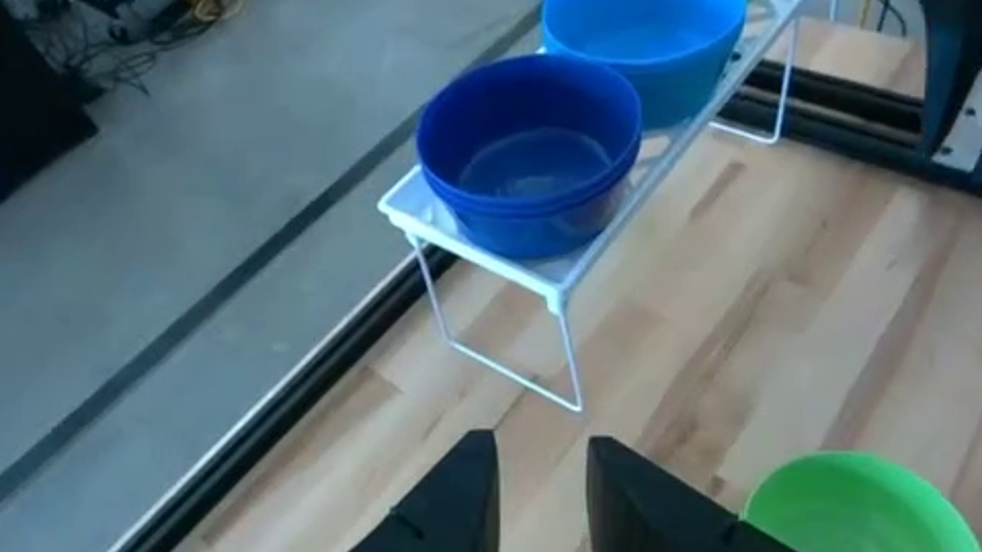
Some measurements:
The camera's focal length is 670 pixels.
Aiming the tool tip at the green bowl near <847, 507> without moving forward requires two hundred four millimetres to the right and one hundred sixty-nine millimetres down.
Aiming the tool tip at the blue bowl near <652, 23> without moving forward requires ninety-nine millimetres to the right and one hundred eight millimetres up.
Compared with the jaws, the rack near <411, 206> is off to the left.
